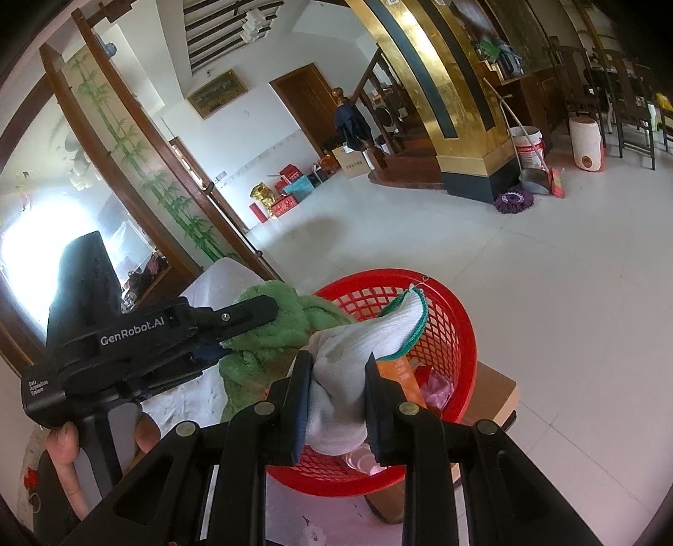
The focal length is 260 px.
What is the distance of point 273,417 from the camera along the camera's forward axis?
68mm

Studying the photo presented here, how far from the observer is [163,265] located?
0.973m

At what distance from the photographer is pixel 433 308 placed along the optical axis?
22.5cm

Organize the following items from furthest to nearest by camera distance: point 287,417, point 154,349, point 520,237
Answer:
point 520,237 → point 154,349 → point 287,417

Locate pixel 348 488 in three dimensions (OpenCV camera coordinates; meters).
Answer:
(0.008, 0.132, 0.119)

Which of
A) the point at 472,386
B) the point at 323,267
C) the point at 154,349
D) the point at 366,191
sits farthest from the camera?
the point at 366,191

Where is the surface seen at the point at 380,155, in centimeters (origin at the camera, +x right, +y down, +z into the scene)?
(53.7, -143.1, 288.2)

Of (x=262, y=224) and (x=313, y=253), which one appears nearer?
(x=313, y=253)

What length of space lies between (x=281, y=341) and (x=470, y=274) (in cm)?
131.5

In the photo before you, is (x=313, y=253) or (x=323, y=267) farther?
(x=313, y=253)

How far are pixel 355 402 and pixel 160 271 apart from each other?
3.911ft

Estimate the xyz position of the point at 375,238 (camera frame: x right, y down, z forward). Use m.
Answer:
(0.300, -0.269, 2.006)

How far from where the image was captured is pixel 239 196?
416.8 cm

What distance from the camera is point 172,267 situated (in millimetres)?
951

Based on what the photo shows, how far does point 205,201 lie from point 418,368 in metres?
1.092

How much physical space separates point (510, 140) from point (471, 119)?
18.39 inches

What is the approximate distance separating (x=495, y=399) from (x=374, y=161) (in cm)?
307.4

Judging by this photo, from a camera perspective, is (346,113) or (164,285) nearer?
(164,285)

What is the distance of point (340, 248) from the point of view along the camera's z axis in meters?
2.187

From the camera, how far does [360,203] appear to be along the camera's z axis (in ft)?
8.895

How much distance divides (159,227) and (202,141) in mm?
3713

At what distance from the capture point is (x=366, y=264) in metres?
1.816

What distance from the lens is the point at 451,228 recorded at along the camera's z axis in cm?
159.7
